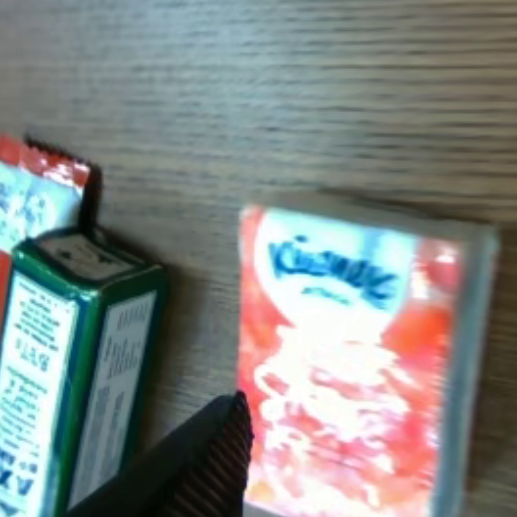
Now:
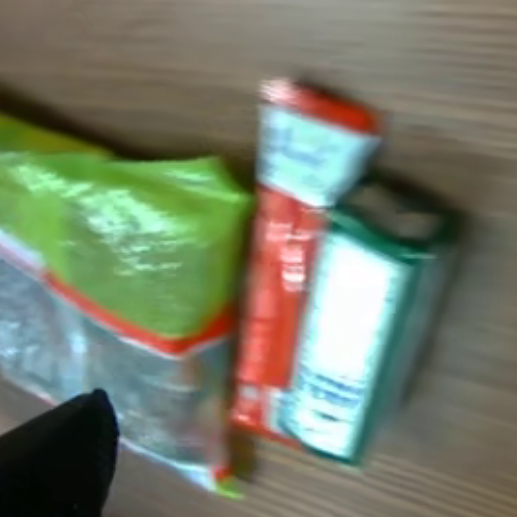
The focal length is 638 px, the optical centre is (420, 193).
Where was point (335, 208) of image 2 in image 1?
[17, 249]
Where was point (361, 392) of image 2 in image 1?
[35, 469]
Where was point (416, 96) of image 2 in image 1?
[132, 148]
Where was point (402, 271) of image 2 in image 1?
[79, 311]
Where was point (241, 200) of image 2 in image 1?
out of view
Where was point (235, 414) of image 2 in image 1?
out of view
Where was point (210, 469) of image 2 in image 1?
out of view
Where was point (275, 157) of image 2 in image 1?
out of view
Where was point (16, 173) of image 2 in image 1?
out of view
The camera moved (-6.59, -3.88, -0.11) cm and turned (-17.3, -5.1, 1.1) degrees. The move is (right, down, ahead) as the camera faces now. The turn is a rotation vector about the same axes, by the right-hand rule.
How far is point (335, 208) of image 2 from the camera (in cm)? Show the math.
Match in image 1: (17, 249)
Lens distortion: small
With the camera's turn undone = (17, 249) rotated by (17.3, 5.1, -1.1) degrees = (86, 63)
Shift in x = 86 - 335 = -249 px
Pixels from centre = 86 - 420 = -334 px
Depth = (focal length * move right - pixels from centre * move ahead) / shift = (638 * (-6.59) - (-334) * (-0.11)) / (-249) = (-4204.42 - 36.74) / (-249) = -4241.16 / (-249) = 17.0 cm
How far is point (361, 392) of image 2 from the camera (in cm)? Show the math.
Match in image 1: (35, 469)
Lens distortion: too large to triangulate
Estimated depth: about 19.2 cm
